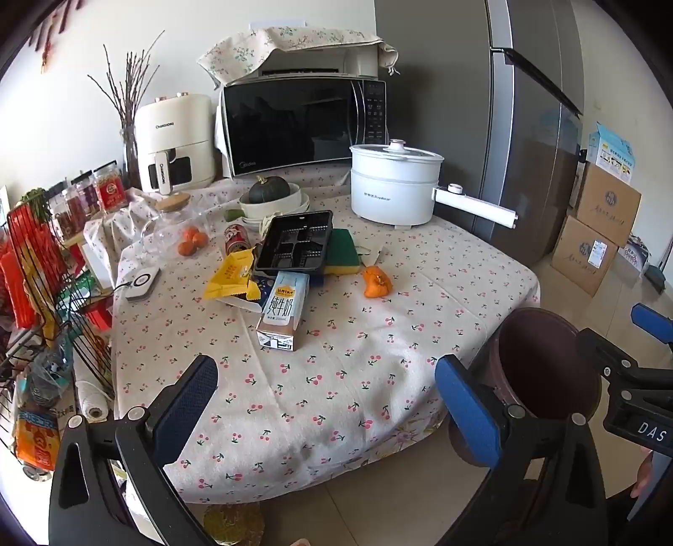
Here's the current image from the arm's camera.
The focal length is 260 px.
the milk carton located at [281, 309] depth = 33 cm.
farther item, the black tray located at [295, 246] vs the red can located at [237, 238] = The red can.
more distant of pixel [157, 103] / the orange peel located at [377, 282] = Pixel [157, 103].
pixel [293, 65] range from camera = 50 cm.
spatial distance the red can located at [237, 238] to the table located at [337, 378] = 33 cm.
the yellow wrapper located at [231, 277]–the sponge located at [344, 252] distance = 19 cm.
